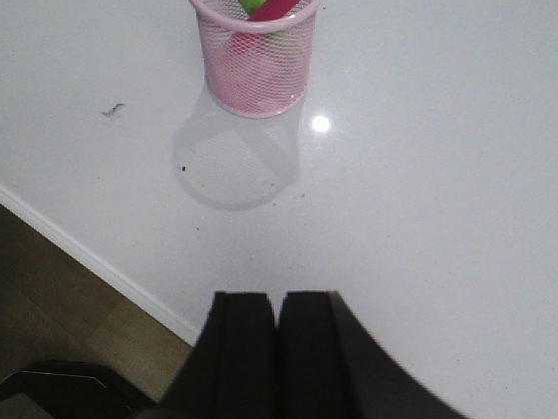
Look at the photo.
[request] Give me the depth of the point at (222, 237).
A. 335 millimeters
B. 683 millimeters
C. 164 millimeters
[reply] A.
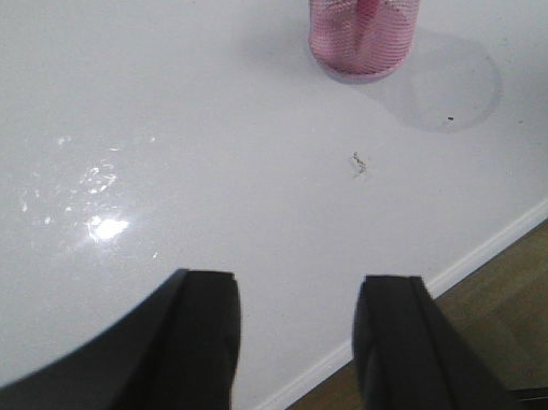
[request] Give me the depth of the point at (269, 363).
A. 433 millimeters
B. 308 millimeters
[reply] B.
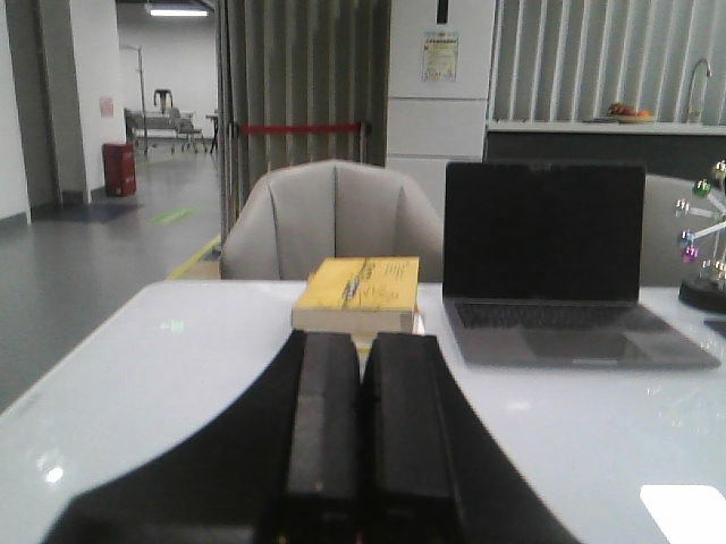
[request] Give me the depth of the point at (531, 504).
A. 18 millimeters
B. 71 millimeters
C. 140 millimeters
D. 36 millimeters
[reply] B.
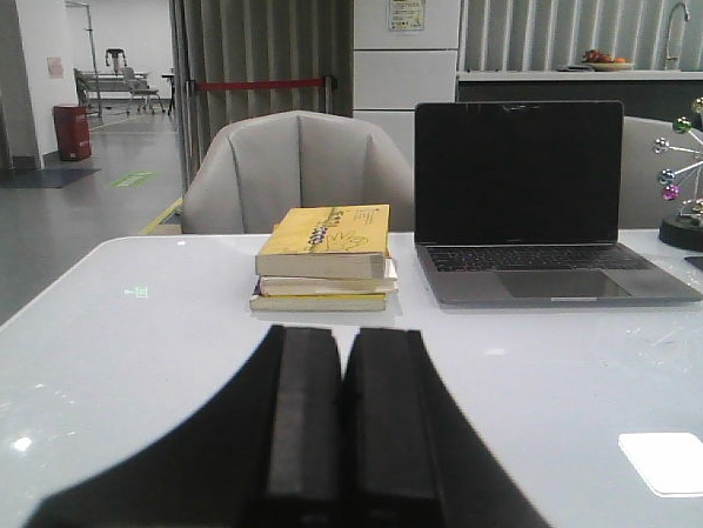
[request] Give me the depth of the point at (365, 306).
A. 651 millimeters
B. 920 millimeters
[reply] A.
